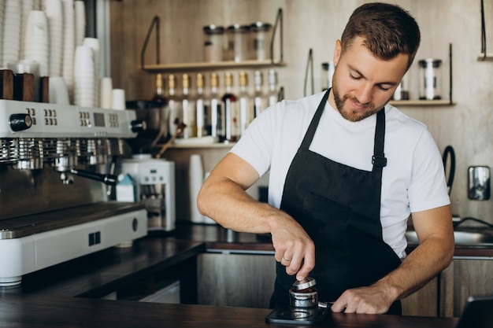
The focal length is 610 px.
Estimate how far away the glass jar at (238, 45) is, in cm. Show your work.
Endpoints: (237, 23), (237, 61)
Actual span ~ 23.0 cm
Span in the image = 61 - 23 = 38 px
Distance = focal length * actual span / span in the image = 610 * 23.0 / 38 = 369.2 cm
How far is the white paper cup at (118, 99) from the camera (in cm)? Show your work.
Endpoints: (118, 88), (118, 110)
Actual span ~ 10.2 cm
Span in the image = 110 - 88 = 22 px
Distance = focal length * actual span / span in the image = 610 * 10.2 / 22 = 282.8 cm
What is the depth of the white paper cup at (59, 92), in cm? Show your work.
Endpoints: (59, 76), (59, 104)
Actual span ~ 11.2 cm
Span in the image = 104 - 76 = 28 px
Distance = focal length * actual span / span in the image = 610 * 11.2 / 28 = 244.0 cm
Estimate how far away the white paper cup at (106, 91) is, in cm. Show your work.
Endpoints: (106, 77), (105, 108)
Actual span ~ 15.4 cm
Span in the image = sqrt((106 - 105)**2 + (108 - 77)**2) = 31 px
Distance = focal length * actual span / span in the image = 610 * 15.4 / 31 = 303.0 cm
